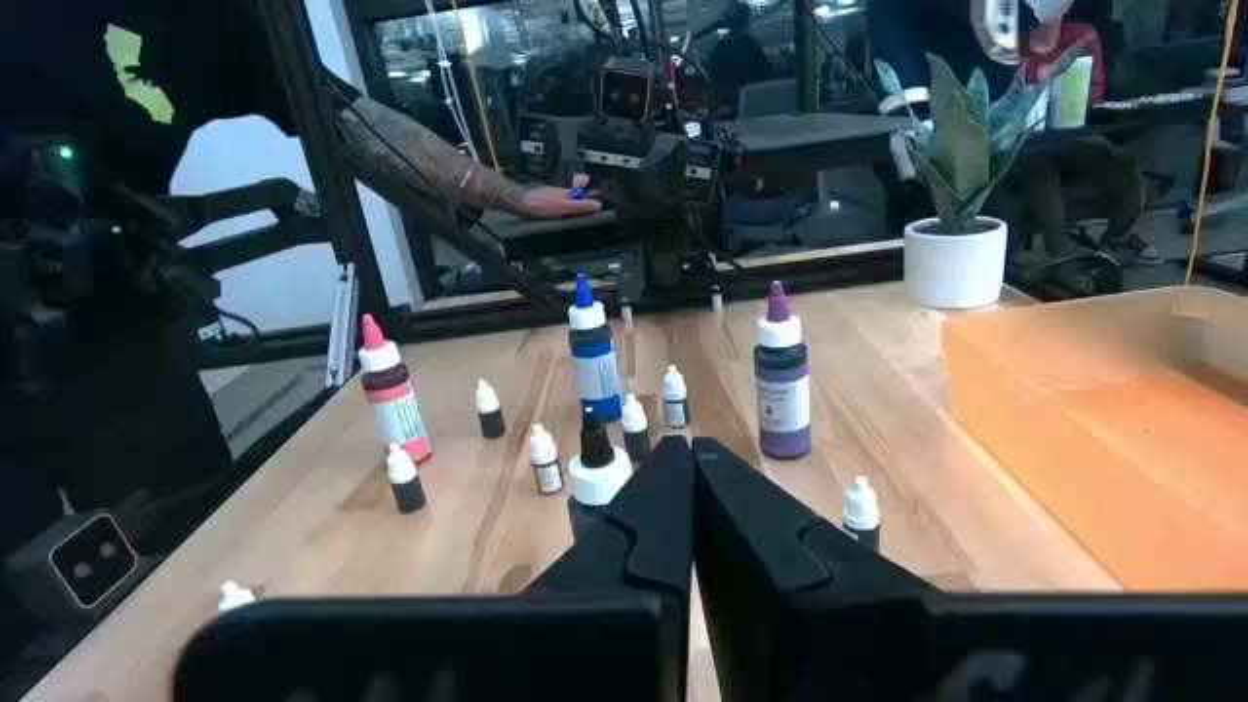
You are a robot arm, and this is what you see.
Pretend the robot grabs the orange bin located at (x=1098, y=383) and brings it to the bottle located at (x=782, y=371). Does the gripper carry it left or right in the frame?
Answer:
left
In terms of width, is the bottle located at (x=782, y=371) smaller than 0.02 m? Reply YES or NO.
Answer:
NO
